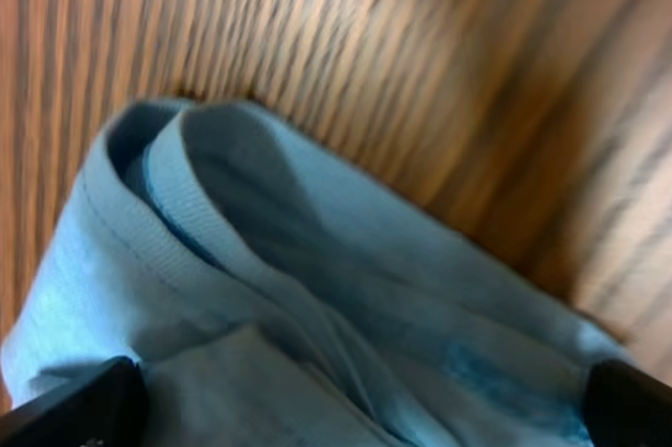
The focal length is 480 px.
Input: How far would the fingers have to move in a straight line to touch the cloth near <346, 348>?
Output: 0.8 centimeters
